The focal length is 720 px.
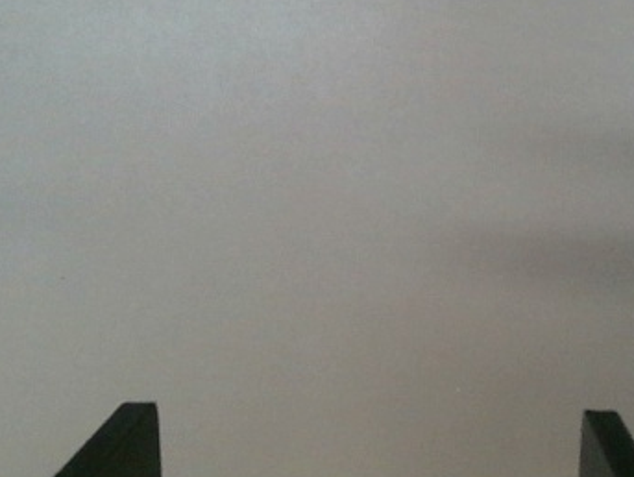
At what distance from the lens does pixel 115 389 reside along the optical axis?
675 mm

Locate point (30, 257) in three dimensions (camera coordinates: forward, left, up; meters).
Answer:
(0.661, 0.245, -0.015)

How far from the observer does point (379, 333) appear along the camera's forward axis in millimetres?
626

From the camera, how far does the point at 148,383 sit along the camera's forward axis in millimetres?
669

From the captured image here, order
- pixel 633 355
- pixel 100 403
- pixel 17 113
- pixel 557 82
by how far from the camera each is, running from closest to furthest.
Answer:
pixel 557 82 → pixel 633 355 → pixel 17 113 → pixel 100 403

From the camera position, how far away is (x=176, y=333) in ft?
2.15

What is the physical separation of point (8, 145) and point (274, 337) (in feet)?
0.91

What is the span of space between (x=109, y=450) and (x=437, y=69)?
485 millimetres

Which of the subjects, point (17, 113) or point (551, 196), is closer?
point (551, 196)

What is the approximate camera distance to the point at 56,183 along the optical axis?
25.29 inches

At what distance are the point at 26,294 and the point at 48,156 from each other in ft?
0.41

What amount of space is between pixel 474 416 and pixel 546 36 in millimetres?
332

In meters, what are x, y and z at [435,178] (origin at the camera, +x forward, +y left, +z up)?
(0.589, -0.099, 0.050)

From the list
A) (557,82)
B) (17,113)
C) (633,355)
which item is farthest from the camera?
(17,113)

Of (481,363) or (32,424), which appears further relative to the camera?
(32,424)

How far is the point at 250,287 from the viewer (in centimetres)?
63.5

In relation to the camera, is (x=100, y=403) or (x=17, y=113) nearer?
(x=17, y=113)

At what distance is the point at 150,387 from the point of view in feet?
2.20

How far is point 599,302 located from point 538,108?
0.17m

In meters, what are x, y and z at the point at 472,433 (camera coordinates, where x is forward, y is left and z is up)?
(0.632, -0.138, -0.171)

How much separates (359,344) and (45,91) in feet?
1.12

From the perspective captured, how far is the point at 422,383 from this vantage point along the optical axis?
629 mm

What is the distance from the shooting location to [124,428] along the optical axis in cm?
14.7
